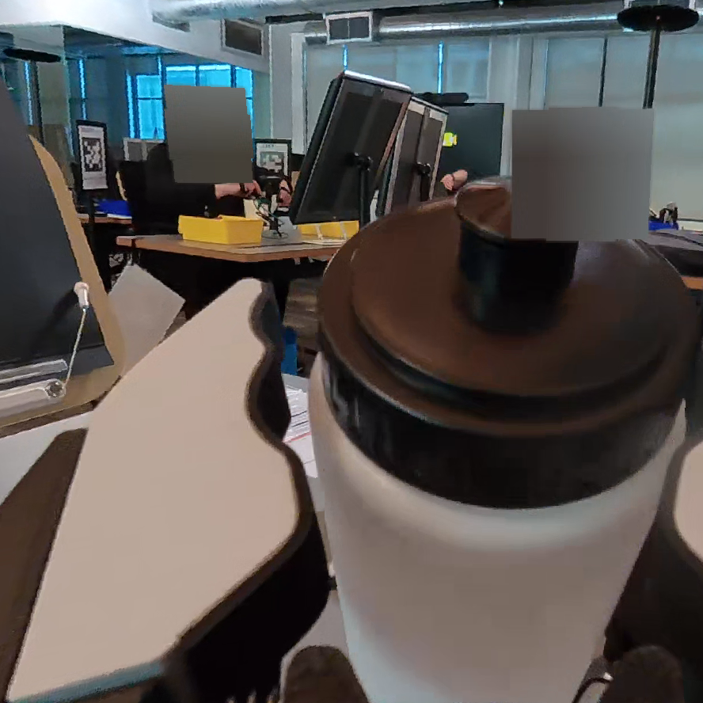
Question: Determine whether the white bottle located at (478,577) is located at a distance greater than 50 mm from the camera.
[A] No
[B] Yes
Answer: B

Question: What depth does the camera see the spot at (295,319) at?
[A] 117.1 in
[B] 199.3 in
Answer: B

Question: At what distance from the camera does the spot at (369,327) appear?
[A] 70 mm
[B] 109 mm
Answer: B

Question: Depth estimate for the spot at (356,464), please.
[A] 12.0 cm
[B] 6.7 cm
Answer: A

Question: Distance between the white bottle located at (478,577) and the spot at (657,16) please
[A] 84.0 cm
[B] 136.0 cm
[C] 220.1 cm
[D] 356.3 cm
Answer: D

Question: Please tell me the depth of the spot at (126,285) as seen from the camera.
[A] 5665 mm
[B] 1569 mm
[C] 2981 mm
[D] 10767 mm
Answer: C

